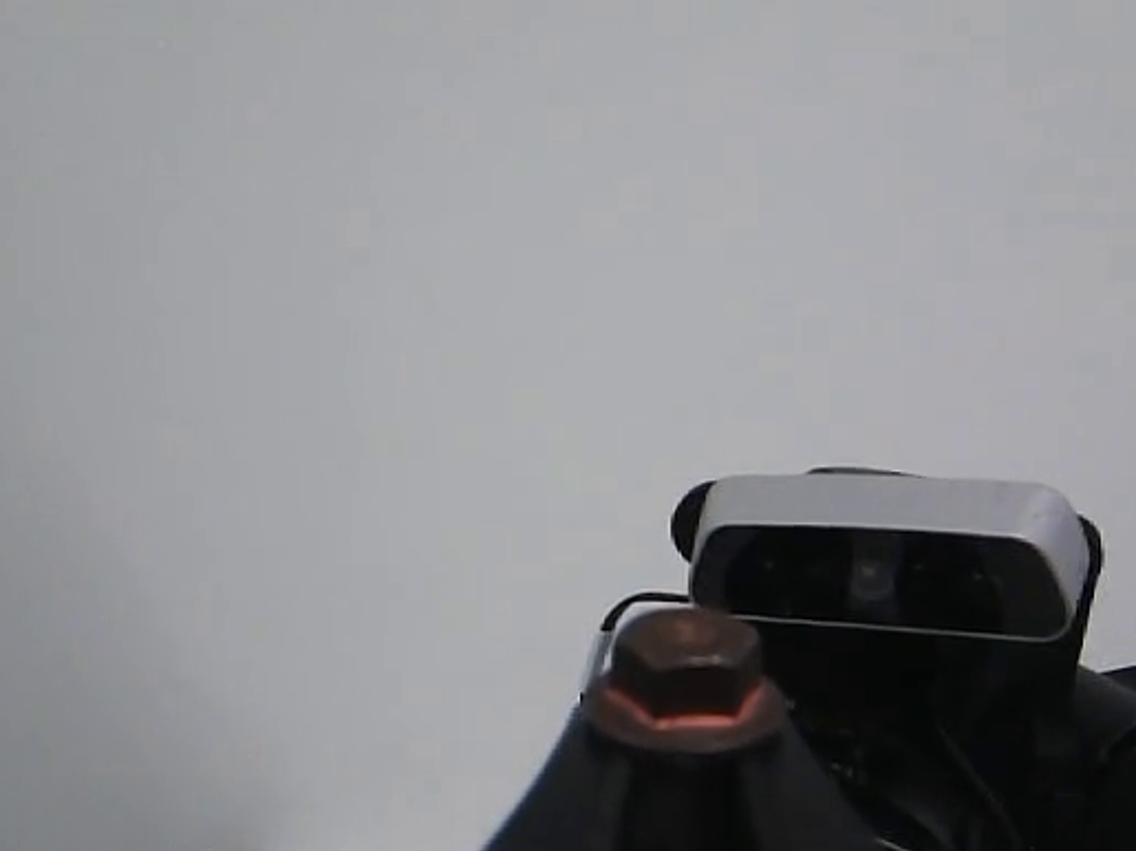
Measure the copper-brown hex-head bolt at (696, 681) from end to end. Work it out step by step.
True size: about 1.7 cm
Edge pixels: (601, 681), (766, 681)
Apparent size = 766 - 601 = 165 px
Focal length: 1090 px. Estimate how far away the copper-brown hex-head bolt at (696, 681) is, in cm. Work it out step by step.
Distance from the camera = focal length * true size / apparent size = 1090 * 1.7 / 165 = 11.2 cm
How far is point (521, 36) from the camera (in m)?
0.62
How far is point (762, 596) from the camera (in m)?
0.23
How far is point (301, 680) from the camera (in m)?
0.77
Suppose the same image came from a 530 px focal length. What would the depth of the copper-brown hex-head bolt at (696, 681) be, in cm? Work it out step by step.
Distance from the camera = focal length * true size / apparent size = 530 * 1.7 / 165 = 5.5 cm
